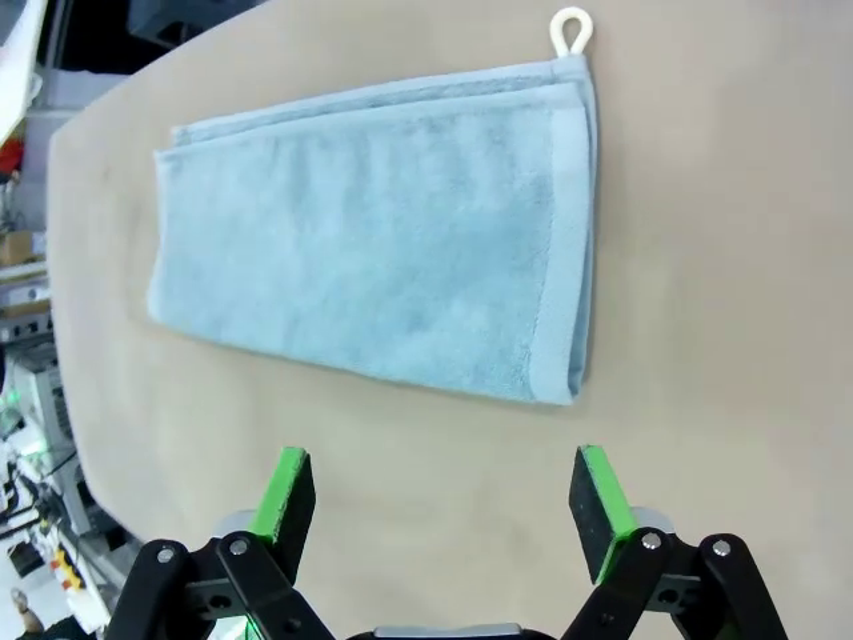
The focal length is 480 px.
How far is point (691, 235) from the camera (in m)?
0.20
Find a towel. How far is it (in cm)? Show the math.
Location: (385, 288)
Edges: (365, 374), (382, 84)
Size in pixels = √((382 - 365)² + (374 - 84)²) = 290 px
True size ≈ 17.9 cm
Distance = focal length · true size / size in pixels = 480 · 17.9 / 290 = 29.6 cm
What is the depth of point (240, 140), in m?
0.32
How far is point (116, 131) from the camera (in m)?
0.42
